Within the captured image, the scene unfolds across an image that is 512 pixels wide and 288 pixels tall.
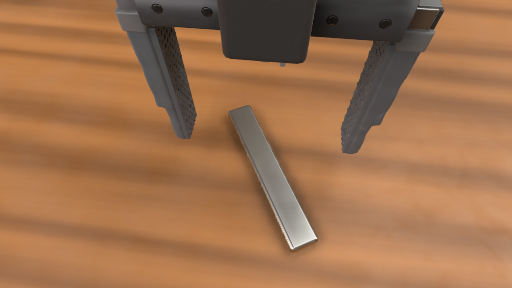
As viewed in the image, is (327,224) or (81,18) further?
(81,18)

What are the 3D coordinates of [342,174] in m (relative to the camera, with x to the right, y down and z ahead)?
(0.069, 0.024, 0.256)

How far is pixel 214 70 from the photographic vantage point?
0.316m

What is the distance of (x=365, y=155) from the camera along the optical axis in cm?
26.5

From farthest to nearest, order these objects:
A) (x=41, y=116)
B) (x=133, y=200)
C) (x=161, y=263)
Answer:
(x=41, y=116) > (x=133, y=200) > (x=161, y=263)

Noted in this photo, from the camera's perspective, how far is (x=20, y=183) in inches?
9.92

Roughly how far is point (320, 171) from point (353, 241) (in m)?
0.058

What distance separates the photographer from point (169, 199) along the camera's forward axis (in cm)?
24.5

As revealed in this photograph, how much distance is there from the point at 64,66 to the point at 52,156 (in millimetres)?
104

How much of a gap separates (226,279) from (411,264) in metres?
0.126

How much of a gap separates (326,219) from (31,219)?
21.7 cm

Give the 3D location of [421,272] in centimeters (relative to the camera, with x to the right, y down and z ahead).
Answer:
(11.2, 8.7, 21.8)

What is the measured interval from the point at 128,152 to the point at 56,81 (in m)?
0.116

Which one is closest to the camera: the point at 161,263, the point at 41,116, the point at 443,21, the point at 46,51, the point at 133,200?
the point at 161,263

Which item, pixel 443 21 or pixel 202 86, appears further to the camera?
pixel 443 21

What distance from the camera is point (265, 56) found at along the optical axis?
11.9 centimetres

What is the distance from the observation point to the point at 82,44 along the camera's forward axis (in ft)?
1.100

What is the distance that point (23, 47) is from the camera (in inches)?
13.10

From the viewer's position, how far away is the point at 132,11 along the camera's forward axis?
147mm

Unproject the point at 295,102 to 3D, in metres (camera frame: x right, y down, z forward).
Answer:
(0.036, -0.038, 0.295)

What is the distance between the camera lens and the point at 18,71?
0.315 metres

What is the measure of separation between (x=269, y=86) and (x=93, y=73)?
0.563 feet

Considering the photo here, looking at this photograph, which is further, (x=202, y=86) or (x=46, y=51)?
(x=46, y=51)
